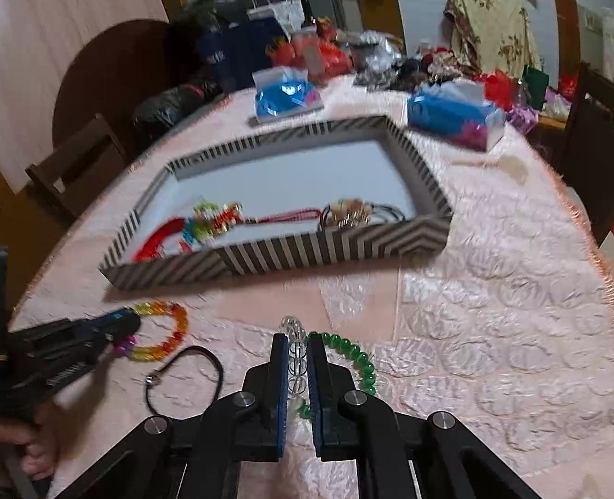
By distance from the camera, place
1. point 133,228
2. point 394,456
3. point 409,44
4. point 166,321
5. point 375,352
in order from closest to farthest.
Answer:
1. point 394,456
2. point 375,352
3. point 166,321
4. point 133,228
5. point 409,44

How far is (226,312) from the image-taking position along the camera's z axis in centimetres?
21.1

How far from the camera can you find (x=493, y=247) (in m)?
0.20

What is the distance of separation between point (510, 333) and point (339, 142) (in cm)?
31.3

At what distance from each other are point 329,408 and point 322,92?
0.71m

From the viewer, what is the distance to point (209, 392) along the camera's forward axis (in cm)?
16.4

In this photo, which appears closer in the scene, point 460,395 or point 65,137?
point 460,395

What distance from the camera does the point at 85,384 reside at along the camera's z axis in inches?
6.94

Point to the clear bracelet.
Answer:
[295, 335]

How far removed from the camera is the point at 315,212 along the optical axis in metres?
0.27

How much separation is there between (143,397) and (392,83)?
724 mm

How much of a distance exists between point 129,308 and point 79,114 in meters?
1.04

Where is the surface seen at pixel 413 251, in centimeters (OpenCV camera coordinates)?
(8.4, 0.1, 21.4)

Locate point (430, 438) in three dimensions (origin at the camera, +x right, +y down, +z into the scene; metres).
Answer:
(0.034, 0.049, 0.057)

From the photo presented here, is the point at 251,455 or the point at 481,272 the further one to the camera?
the point at 481,272

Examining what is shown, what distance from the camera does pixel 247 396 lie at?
0.07m

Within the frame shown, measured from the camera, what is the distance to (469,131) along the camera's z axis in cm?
31.3

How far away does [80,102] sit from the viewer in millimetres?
727
